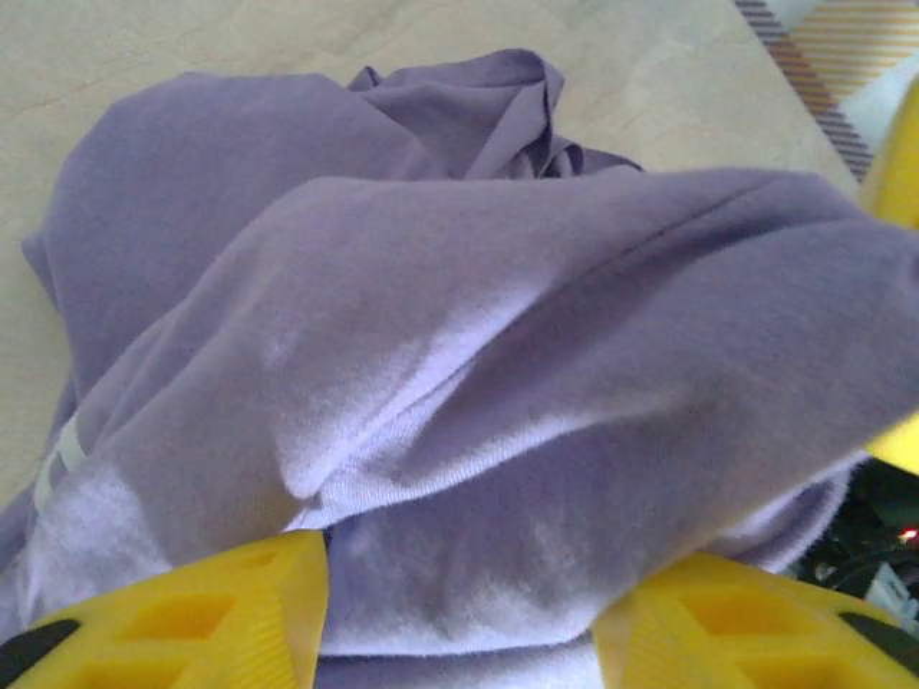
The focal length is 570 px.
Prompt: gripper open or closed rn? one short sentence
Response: The gripper is open.

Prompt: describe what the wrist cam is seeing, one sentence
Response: A rumpled light purple garment lies on a beige surface, with yellow gripper fingers at the bottom, more yellow parts at the right edge and a bit of checked fabric in the top right corner.

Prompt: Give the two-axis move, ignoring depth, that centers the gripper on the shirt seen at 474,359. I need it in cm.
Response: right: 0.2, then up: 3.6

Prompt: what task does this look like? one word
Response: Folding

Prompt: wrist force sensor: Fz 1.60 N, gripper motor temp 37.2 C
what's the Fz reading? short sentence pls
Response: Fz reads 1.60 N.

